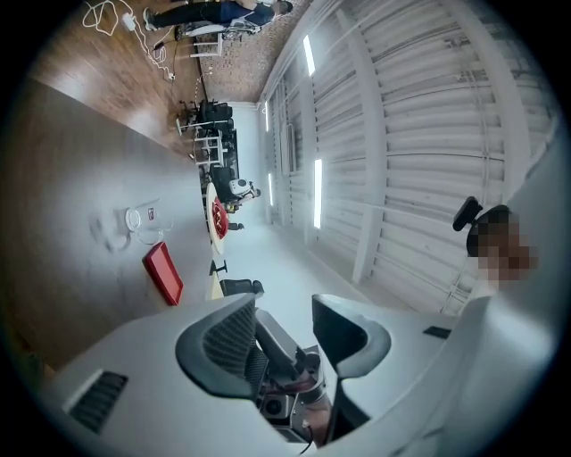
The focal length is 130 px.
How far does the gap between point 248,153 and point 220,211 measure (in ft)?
13.871

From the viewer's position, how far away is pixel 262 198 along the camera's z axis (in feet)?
18.505

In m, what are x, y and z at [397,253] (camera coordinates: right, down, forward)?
(1.772, 0.457, 1.717)

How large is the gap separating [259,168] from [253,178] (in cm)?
46.1

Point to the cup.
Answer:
(144, 217)

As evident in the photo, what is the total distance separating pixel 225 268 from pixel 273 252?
167.3 centimetres

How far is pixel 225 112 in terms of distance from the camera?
2705mm

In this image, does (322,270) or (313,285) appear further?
(322,270)

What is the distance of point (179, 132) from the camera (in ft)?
6.949

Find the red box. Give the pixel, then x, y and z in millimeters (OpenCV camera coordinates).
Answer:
(162,272), at (-420, 167, 362)

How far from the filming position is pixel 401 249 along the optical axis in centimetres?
165.7

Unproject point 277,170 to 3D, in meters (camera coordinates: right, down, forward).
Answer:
(-0.260, -2.133, 5.044)

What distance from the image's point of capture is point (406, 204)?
151.0 cm

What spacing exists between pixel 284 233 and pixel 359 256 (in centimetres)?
313.1

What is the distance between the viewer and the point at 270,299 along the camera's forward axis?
2.173 m

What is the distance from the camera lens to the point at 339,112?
2209 millimetres

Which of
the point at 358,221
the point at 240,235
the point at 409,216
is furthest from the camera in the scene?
the point at 240,235

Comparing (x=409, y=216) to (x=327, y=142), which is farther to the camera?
(x=327, y=142)

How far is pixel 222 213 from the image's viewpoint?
179.3 centimetres
